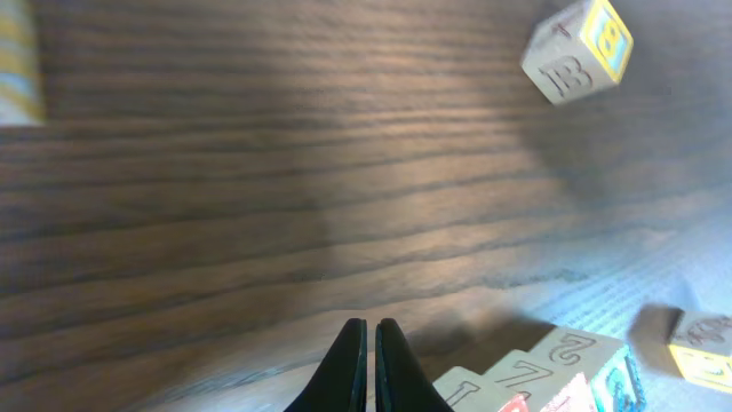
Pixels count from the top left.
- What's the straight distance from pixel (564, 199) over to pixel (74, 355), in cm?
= 19.7
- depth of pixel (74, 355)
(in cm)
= 8.9
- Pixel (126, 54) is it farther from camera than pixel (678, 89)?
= No.
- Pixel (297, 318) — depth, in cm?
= 11.6
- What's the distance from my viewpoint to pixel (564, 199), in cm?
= 18.3
